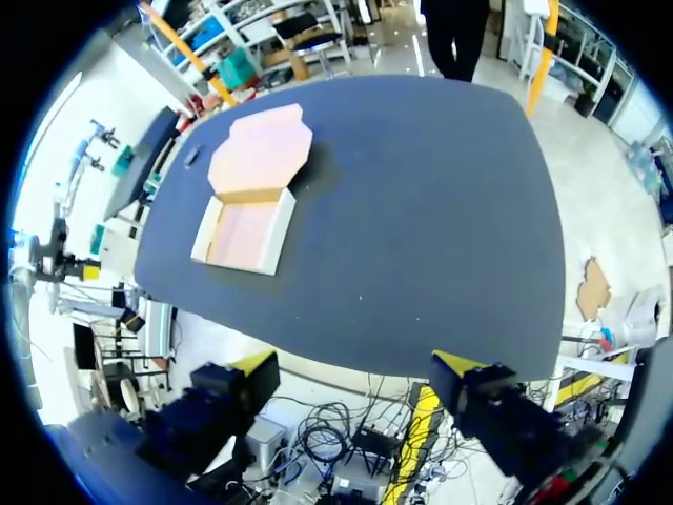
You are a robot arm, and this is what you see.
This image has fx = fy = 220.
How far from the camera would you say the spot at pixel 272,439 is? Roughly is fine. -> about 77 centimetres
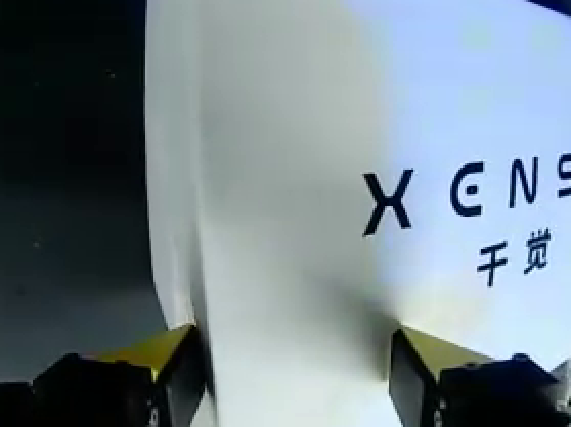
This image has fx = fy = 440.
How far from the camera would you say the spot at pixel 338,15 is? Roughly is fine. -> about 10 centimetres
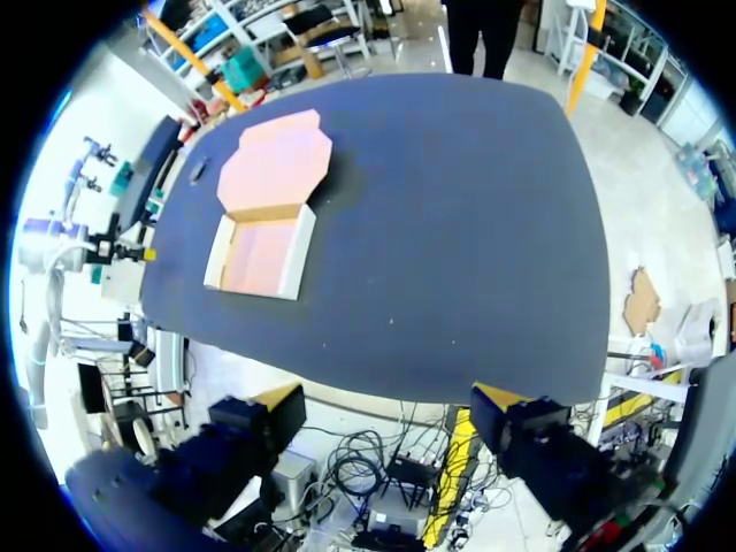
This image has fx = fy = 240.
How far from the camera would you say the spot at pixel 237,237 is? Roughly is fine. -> about 40 centimetres
